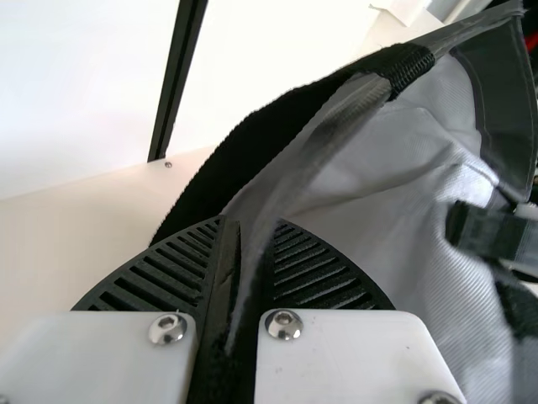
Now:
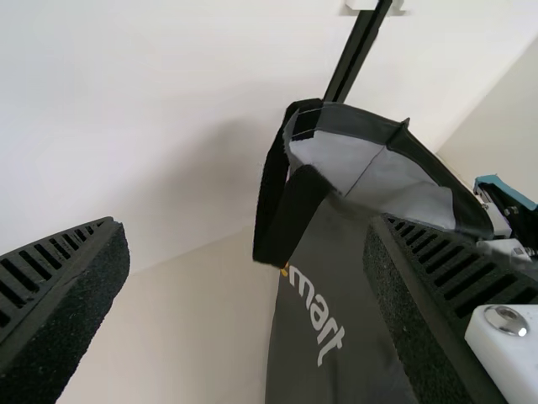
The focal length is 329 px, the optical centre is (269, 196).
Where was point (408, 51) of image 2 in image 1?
[240, 17]
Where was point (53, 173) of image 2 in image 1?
out of view
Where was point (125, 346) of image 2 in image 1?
out of view
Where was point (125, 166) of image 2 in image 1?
out of view
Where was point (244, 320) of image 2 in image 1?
[109, 242]
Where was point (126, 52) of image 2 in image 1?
out of view
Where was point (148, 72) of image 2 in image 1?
out of view
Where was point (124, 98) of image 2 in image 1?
out of view
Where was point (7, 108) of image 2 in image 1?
out of view
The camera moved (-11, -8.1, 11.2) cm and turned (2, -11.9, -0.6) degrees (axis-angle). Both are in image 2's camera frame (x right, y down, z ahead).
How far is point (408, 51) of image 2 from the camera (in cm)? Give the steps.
Match in image 1: (240, 17)
Lens distortion: small
Corrected for the turn = (240, 17) rotated by (-2, 11.9, 0.6) degrees = (310, 31)
Disparity in x = 310 − 408 = -98 px
Pixels from centre = 310 − 269 = 41 px
Depth = (focal length × move right − pixels from centre × move ahead) / disparity = (329 × (-11) − 41 × 11.2) / (-98) = (-3619 − 459.2) / (-98) = -4078.2 / (-98) = 41.6 cm
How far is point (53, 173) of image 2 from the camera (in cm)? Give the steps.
Match in image 1: out of view, so can't triangulate
Depth ≈ 26.2 cm
